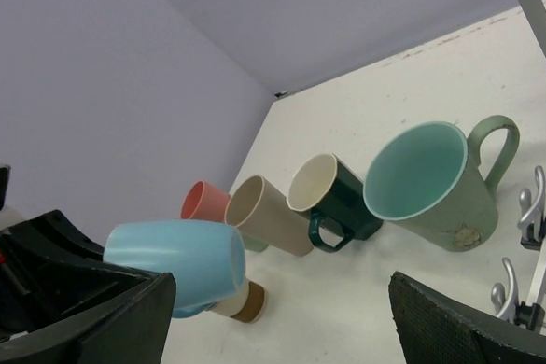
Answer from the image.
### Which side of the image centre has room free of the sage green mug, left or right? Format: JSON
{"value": "left"}

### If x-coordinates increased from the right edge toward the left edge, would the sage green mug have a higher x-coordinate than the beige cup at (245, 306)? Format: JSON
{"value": "no"}

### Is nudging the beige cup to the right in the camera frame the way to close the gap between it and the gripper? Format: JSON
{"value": "yes"}

